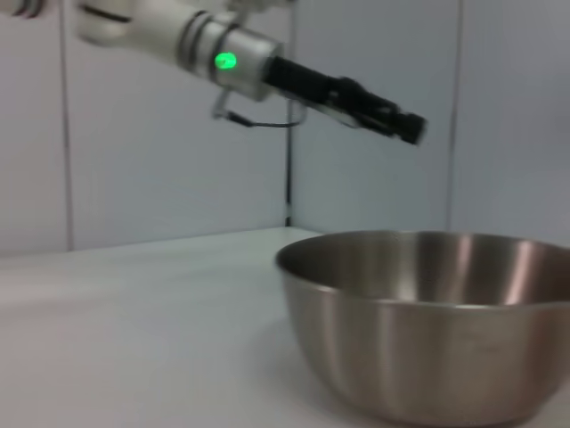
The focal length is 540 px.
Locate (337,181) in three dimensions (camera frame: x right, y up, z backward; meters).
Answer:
(0.081, 0.059, -0.931)

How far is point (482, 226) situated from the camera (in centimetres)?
69.3

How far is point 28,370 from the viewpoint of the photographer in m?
0.406

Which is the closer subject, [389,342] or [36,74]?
[389,342]

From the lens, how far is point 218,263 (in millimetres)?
737

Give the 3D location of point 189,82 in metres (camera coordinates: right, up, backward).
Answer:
(-0.168, 0.219, -0.893)

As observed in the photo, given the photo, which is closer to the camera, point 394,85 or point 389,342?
point 389,342

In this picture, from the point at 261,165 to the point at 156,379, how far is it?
646 mm

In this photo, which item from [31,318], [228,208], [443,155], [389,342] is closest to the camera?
[389,342]

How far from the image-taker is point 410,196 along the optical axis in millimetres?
794

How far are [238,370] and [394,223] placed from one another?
47.8cm

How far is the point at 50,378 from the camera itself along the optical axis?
0.392 m

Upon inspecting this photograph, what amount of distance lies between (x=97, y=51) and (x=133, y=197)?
224 millimetres

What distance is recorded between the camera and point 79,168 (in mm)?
812

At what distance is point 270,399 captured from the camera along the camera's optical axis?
35.5cm

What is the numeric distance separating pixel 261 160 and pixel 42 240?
15.49 inches

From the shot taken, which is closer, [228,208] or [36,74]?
[36,74]

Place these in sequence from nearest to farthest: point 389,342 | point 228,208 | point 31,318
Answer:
point 389,342 → point 31,318 → point 228,208

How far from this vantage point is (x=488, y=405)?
291mm

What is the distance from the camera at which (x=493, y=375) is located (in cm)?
28.0

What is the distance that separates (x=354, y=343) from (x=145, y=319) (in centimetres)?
27.4

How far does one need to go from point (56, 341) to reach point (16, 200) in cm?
38.4

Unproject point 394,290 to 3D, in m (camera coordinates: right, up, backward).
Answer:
(0.088, -0.064, -0.459)
